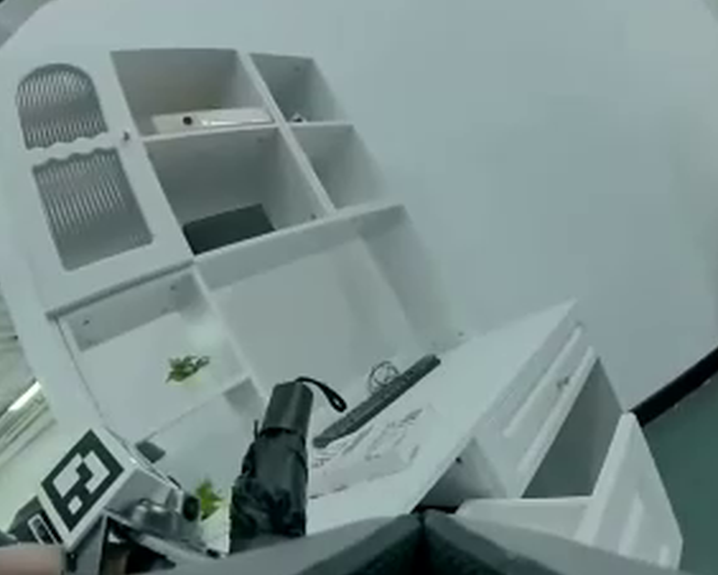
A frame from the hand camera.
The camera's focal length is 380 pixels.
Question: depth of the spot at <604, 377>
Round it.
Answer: Around 0.9 meters.

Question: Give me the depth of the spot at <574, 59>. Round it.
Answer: Around 1.4 meters.

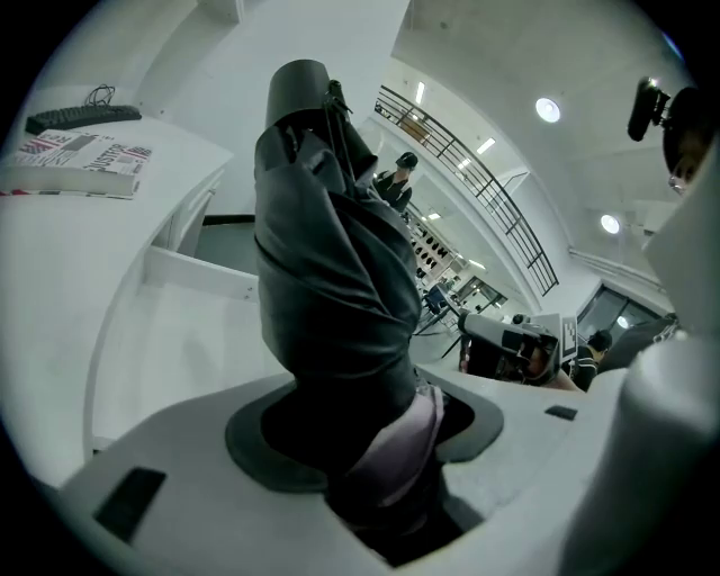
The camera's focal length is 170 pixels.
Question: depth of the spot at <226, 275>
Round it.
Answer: Around 0.3 meters.

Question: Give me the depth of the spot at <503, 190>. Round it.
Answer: Around 3.4 meters.

